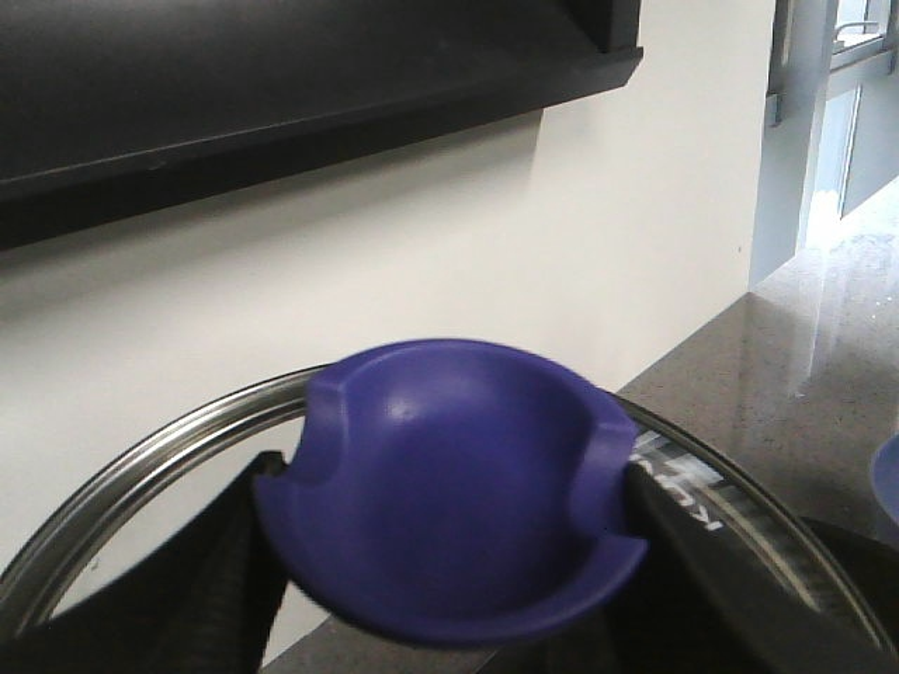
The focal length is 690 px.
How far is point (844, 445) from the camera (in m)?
0.565
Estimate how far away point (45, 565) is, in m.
0.146
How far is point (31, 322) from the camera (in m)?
0.288
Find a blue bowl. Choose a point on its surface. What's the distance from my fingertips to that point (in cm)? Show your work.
Where the fingertips would meet: at (448, 505), depth ≈ 11.6 cm
Blue bowl: at (444, 506), depth ≈ 10.8 cm
Ahead = object depth − fingertip depth = 10.8 − 11.6 = -0.8 cm
Right of the fingertips ≈ -0.1 cm
Down from the fingertips ≈ -0.2 cm
Distance = √(ahead² + right² + down²) = √((-0.8)² + (-0.1)² + (-0.2)²) = 0.8 cm
